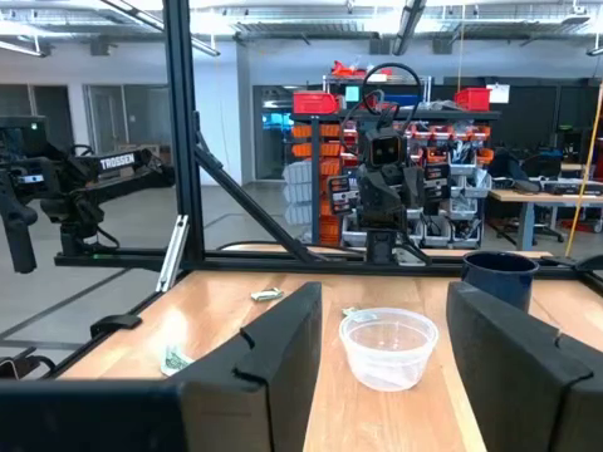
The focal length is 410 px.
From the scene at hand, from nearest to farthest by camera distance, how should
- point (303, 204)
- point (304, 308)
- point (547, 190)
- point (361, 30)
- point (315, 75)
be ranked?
1. point (304, 308)
2. point (547, 190)
3. point (303, 204)
4. point (361, 30)
5. point (315, 75)

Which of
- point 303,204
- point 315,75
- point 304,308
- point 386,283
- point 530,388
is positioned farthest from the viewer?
point 315,75

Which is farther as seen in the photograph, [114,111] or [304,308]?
[114,111]

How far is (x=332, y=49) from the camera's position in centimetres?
519.7

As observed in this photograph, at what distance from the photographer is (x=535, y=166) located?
9.539 ft

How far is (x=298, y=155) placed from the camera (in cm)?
290.5

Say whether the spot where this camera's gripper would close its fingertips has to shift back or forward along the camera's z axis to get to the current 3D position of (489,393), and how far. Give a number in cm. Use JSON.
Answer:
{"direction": "back", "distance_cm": 2.9}

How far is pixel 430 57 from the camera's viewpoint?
4.86 meters

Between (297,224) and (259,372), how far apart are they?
287.0cm

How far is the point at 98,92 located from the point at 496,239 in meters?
5.04

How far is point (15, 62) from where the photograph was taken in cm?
543.4

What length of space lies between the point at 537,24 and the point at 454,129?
3.31m

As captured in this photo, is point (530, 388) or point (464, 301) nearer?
point (530, 388)

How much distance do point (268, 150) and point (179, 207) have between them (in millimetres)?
4792

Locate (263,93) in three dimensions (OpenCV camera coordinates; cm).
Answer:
(-48.1, -171.8, 536.7)

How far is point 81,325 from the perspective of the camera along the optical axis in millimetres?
2430

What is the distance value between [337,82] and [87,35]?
3.68 metres

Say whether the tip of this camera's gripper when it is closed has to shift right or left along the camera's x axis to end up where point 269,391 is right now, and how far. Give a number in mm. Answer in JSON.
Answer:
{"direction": "left", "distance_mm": 27}

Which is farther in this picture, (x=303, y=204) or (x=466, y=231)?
(x=303, y=204)

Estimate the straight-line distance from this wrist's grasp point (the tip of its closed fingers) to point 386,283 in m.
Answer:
0.62

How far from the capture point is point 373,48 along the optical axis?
5107 mm

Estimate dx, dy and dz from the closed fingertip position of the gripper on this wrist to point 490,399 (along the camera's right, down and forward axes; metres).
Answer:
(0.016, 0.015, -0.030)

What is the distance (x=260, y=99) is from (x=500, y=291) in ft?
17.17

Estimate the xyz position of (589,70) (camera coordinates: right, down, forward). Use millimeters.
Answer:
(3438, -1858, 4503)

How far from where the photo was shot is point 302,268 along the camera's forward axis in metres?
0.77

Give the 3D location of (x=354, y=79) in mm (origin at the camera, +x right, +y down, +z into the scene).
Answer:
(437, -1182, 3266)

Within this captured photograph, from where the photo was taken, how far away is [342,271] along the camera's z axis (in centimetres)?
75.7
